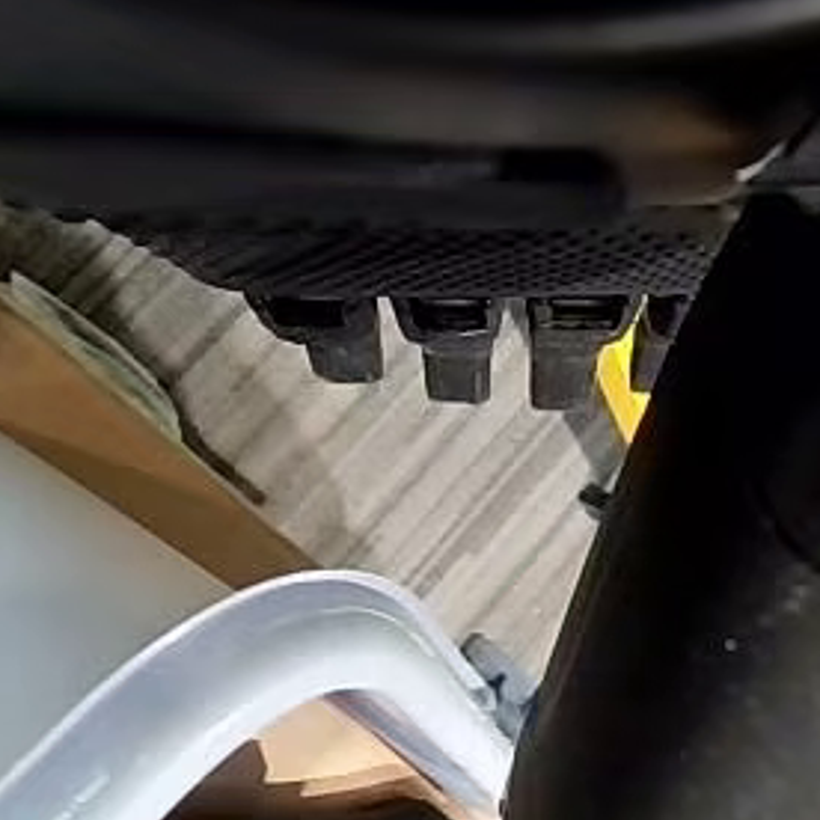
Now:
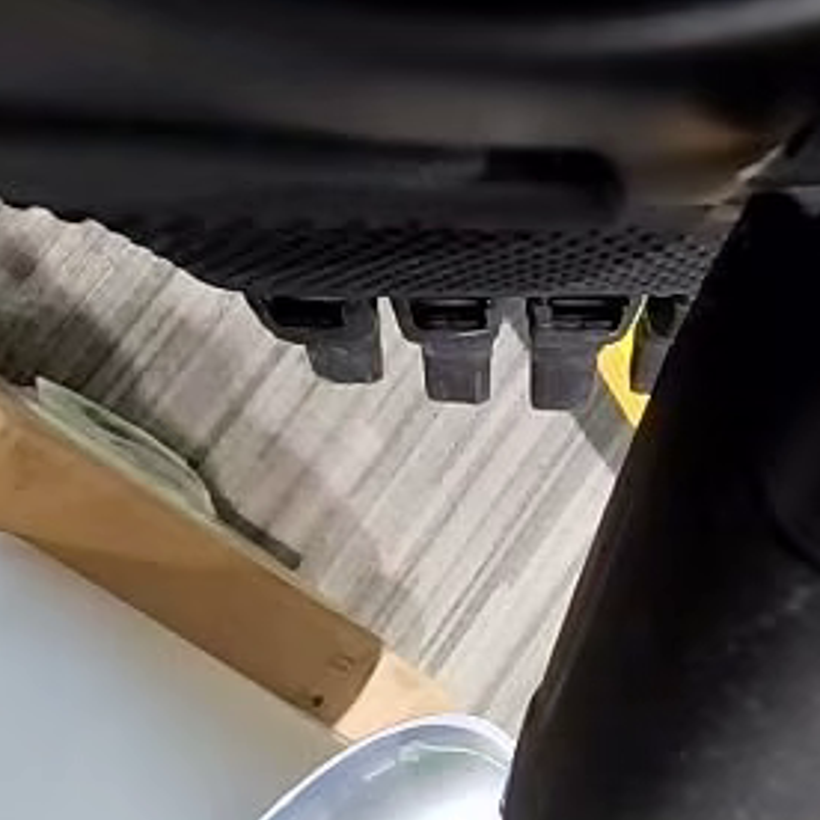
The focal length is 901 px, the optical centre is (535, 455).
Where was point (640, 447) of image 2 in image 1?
on the gripper
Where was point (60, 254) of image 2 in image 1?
hidden
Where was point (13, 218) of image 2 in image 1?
hidden
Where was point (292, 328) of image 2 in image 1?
on the gripper
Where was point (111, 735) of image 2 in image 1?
[35, 581]
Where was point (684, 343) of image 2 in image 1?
on the gripper
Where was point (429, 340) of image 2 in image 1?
on the gripper
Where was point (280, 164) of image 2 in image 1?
on the gripper
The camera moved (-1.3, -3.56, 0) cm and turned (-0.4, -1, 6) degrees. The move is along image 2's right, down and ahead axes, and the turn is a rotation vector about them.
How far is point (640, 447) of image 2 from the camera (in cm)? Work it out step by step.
Match in image 1: it moves with the camera, so can't triangulate
Estimated depth ~ 8.0 cm
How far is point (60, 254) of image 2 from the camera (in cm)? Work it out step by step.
Match in image 1: hidden, so can't triangulate
Estimated depth ~ 57.2 cm
